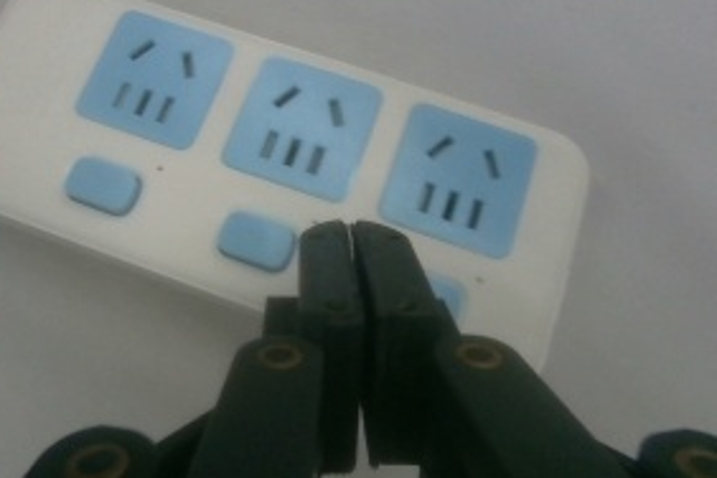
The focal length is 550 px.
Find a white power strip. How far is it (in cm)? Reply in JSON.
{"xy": [158, 136], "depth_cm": 14.3}
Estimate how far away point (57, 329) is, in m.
0.16
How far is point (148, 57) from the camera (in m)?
0.15
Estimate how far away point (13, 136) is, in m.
0.14
